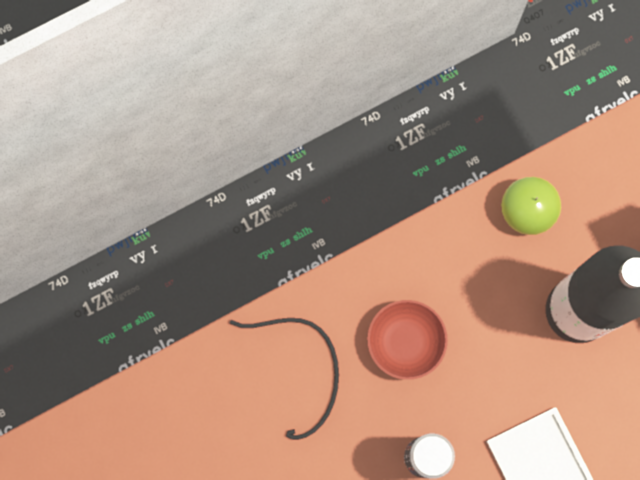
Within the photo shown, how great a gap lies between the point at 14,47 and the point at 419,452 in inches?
26.81

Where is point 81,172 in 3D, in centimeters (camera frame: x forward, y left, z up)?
(193.0, 38.1, 10.8)

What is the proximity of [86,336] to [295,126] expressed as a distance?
58.7cm

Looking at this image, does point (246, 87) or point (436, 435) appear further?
point (246, 87)

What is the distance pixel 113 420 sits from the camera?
62.23 inches

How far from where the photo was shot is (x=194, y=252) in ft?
7.93

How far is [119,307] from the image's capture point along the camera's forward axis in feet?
7.87

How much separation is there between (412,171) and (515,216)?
88.6 centimetres

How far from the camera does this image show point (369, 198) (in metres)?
2.44

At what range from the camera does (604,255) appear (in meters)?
1.36

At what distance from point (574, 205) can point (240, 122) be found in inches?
27.57

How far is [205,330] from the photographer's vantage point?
1.60 metres

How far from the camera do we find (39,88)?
155.2 cm

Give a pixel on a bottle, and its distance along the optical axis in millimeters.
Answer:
(596, 296), 1355 millimeters

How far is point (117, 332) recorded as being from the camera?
238.8 cm

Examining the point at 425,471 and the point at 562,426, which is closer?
the point at 425,471

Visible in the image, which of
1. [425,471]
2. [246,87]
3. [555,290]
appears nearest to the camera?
[425,471]

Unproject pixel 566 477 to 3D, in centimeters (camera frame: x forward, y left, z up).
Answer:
(155.8, -31.8, -30.6)
